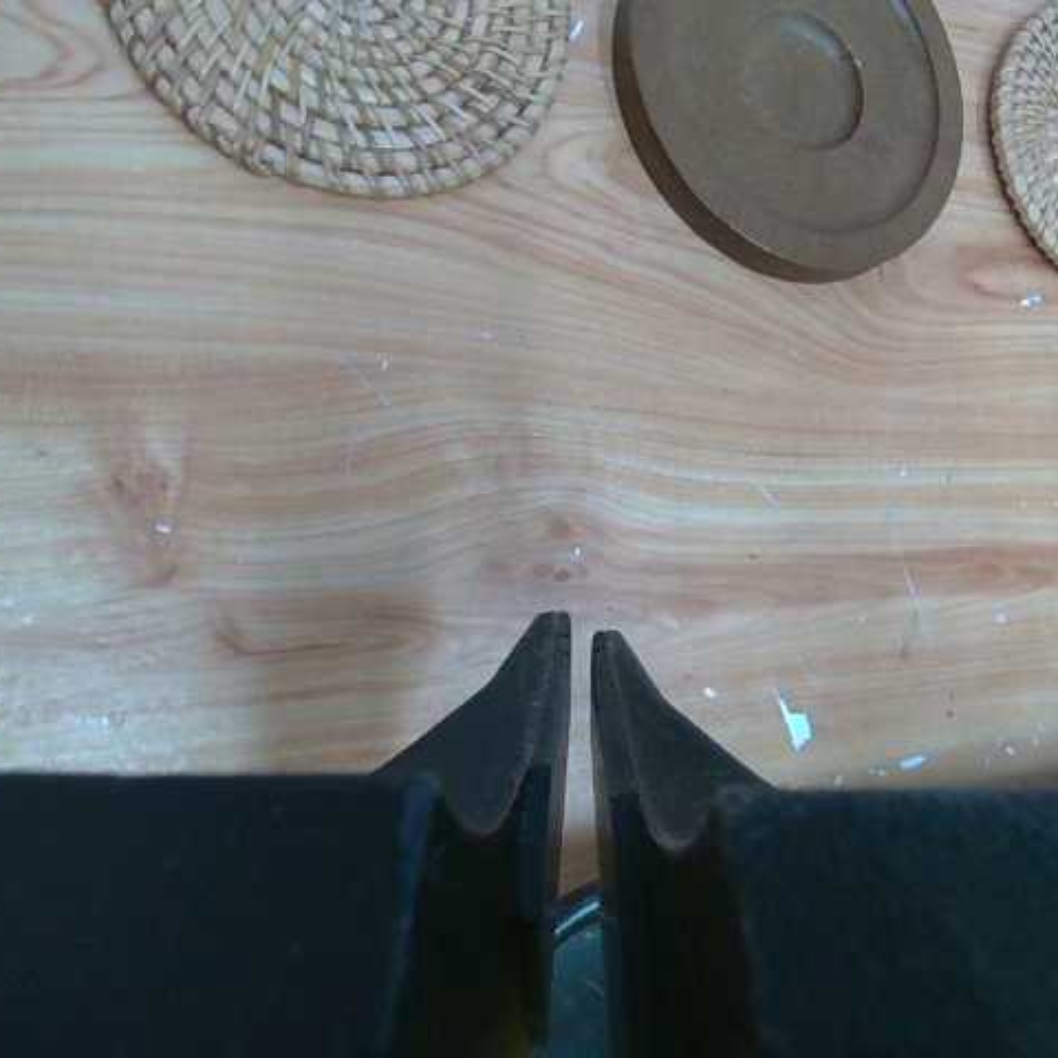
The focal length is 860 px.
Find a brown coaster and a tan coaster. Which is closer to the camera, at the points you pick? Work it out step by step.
Brown coaster: pixel (792, 122), depth ~ 23.8 cm
Tan coaster: pixel (360, 98), depth ~ 19.3 cm
Comparison: 19.3 < 23.8
Closer to the camera: tan coaster
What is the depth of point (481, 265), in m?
0.207
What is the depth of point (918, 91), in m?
0.250
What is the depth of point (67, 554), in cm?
17.0
